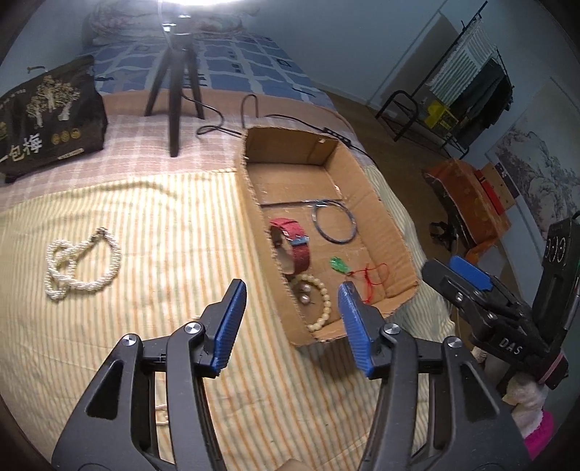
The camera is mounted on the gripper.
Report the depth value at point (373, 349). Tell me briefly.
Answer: Roughly 0.069 m.
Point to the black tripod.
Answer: (175, 83)
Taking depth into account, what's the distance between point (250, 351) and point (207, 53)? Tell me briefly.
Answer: roughly 0.867 m
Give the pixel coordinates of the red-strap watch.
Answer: (295, 244)
